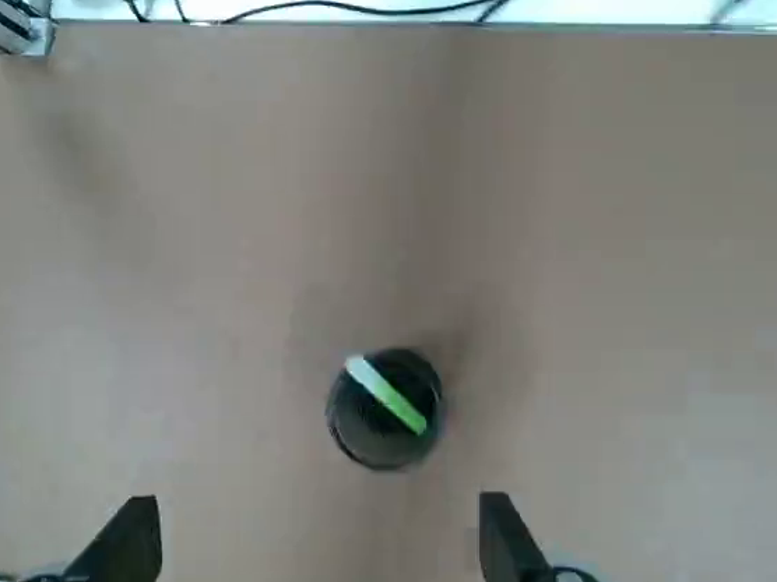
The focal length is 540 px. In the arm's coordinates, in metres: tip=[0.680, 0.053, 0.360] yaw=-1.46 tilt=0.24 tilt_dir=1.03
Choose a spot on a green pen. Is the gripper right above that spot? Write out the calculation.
Green pen: at (387, 394)
Where the gripper would land: (415, 378)
Offset right in the image ≈ -0.018 m
Offset up in the image ≈ -0.008 m
Image right, in the arm's axes = (cos(yaw), sin(yaw)) = (cos(-1.46), sin(-1.46)) = (0.111, -0.994)
Image up, in the arm's axes = (-sin(yaw), cos(yaw)) = (0.994, 0.111)
Move = offset right · image right + offset up · image up = -0.018 · (0.111, -0.994) + (-0.008) · (0.994, 0.111) = (-0.010, 0.017) m
Target = tip + move = (0.680, 0.053) + (-0.010, 0.017) = (0.670, 0.070) m
Length of the move = √((-0.010)² + 0.017²) = 0.01972 m
Lined up (within 0.02 m)? 0.01972 < 0.02, so yes
